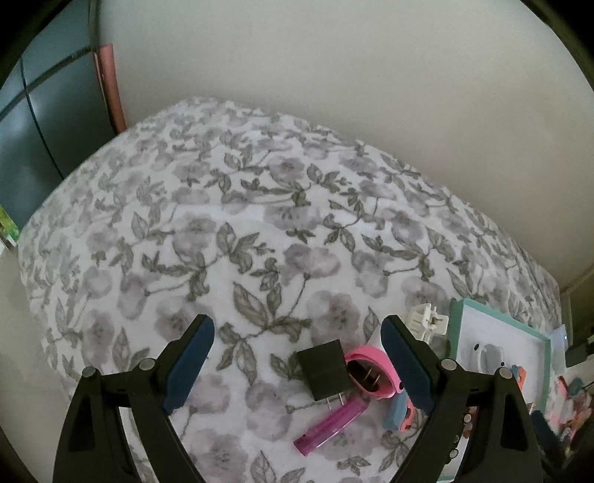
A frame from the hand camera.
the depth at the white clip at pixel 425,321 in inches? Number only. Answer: 8.0
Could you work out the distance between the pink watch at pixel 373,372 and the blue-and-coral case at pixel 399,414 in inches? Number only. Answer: 2.1
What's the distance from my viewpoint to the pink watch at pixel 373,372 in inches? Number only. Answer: 7.8
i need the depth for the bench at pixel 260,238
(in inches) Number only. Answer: 11.4
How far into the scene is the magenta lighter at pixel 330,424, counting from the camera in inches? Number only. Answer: 6.9
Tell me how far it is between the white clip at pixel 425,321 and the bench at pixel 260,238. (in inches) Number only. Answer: 8.6
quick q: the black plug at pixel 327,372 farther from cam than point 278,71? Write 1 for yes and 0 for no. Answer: 0
